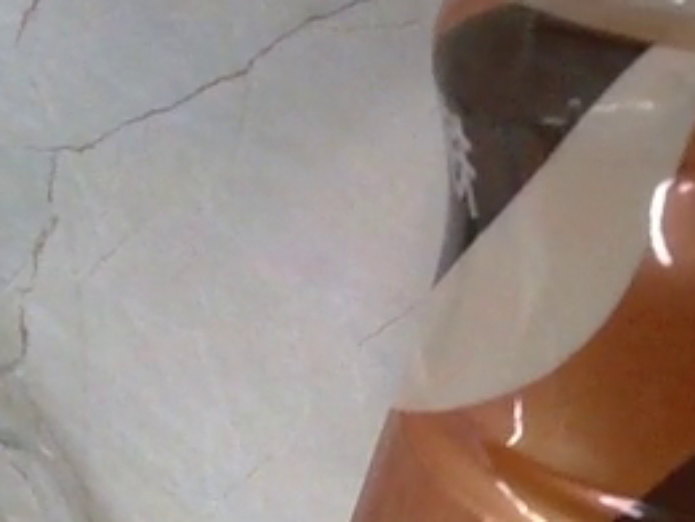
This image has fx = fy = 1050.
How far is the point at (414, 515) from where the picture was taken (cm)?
7.4 cm
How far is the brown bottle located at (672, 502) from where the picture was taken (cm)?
6.3 cm
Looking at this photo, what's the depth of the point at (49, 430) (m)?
0.203 m
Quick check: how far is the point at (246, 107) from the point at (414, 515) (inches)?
2.5 in
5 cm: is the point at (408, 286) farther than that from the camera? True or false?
true
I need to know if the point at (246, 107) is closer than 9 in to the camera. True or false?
true
